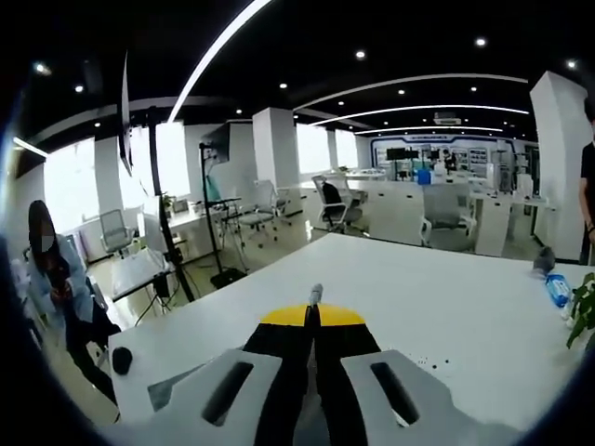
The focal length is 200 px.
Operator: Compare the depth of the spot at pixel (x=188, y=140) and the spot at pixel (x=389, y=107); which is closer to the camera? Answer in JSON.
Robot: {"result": "spot at pixel (x=188, y=140)"}
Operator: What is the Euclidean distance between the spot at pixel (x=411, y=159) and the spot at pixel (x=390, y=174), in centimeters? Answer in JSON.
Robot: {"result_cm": 78}
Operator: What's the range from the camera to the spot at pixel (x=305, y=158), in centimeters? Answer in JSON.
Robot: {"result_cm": 504}
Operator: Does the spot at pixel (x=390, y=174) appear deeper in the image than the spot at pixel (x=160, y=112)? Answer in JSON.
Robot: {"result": true}
